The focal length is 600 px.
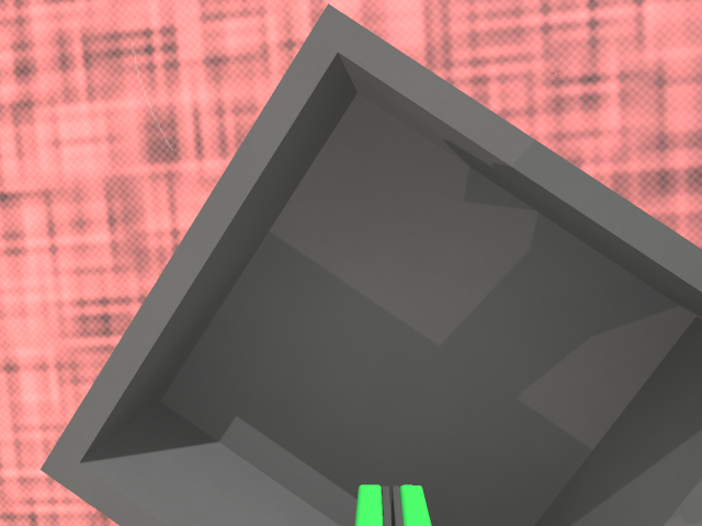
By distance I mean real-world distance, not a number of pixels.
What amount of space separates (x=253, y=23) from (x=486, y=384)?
0.102m

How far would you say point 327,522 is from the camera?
0.483ft

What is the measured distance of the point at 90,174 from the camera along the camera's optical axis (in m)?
0.151

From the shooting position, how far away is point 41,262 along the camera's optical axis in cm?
15.4

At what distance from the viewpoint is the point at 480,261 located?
140mm

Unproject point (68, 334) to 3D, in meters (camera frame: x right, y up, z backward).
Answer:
(-0.073, -0.019, -0.155)

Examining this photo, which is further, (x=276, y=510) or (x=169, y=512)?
(x=276, y=510)

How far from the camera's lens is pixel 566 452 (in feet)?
0.465

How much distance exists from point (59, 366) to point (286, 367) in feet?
0.200

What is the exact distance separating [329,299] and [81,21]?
9.2 cm

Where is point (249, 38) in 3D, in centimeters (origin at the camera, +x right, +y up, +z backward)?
(-2.4, 5.4, -14.3)

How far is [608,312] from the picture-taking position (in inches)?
5.42

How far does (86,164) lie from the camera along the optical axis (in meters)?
0.150

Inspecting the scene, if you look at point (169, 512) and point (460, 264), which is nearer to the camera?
point (169, 512)

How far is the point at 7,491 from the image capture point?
161 millimetres

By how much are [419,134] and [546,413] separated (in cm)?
7.2
